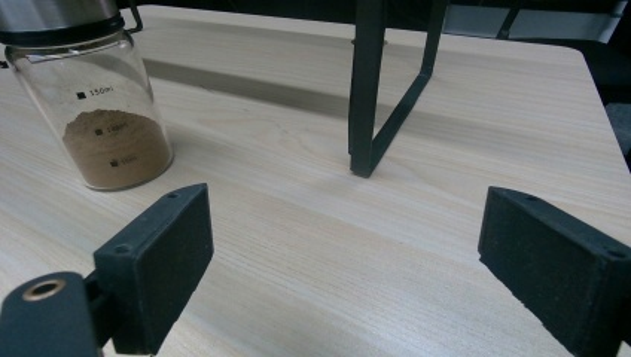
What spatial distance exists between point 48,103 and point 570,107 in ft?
1.042

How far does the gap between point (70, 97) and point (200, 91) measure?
146mm

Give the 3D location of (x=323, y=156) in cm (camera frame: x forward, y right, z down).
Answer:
(19.0, 0.5, -1.2)

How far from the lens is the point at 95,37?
13.4cm

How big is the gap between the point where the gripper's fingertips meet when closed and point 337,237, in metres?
0.032

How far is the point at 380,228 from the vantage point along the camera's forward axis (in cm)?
14.3

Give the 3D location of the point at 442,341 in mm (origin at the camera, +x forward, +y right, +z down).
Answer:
(102, 40, 52)

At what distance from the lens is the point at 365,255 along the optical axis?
5.16 inches

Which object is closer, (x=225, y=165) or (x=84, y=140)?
(x=84, y=140)

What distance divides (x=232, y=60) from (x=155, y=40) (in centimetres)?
16.4

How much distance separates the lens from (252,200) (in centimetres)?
16.0

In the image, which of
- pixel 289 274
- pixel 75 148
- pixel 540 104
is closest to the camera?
pixel 289 274

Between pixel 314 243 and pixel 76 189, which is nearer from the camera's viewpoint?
pixel 314 243

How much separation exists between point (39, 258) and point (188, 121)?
127mm

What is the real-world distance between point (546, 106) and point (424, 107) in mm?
90

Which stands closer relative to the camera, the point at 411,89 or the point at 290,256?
the point at 290,256

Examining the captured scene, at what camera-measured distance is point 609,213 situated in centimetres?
14.6

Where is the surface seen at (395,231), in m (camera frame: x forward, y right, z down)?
(0.141, 0.035, 0.023)

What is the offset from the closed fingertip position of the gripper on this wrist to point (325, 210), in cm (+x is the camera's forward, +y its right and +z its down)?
(4.1, -0.4, 0.9)

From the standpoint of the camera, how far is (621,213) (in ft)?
0.478

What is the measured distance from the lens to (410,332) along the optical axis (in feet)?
0.344

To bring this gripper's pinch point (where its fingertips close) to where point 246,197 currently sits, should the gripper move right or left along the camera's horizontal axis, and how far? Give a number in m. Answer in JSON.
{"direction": "left", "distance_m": 0.043}

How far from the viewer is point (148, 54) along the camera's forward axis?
0.383 m

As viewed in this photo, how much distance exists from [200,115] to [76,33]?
0.112 metres

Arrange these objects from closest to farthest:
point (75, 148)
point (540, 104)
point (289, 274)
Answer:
point (289, 274) → point (75, 148) → point (540, 104)

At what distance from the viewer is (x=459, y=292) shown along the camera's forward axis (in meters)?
0.116

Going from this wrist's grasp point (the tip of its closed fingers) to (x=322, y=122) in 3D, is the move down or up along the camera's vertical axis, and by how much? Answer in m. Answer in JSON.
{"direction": "up", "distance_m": 0.045}
